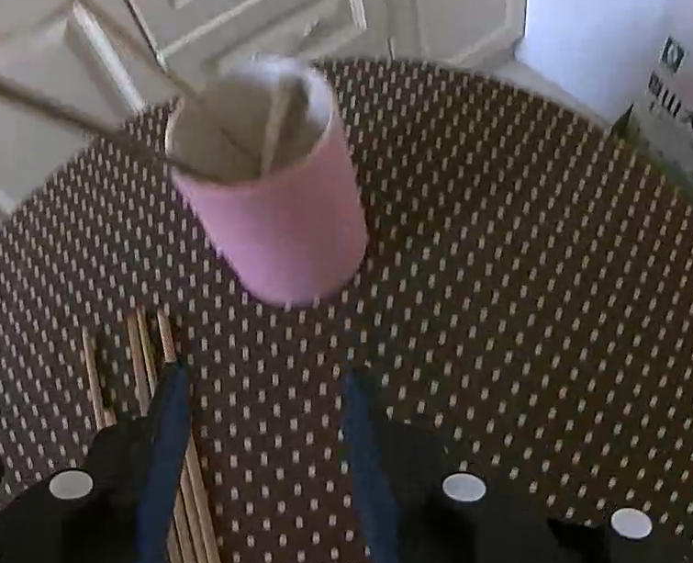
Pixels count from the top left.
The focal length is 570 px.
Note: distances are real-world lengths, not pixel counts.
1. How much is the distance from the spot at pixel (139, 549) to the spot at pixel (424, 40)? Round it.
~44 inches
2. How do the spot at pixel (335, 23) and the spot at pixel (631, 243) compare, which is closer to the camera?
the spot at pixel (631, 243)
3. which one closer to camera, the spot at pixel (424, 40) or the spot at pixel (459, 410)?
the spot at pixel (459, 410)
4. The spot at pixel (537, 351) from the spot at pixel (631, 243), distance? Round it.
~3 inches
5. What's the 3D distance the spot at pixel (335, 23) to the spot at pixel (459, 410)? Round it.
~31 inches
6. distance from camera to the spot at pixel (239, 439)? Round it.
~11 inches
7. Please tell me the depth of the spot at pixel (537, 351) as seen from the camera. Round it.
~11 inches
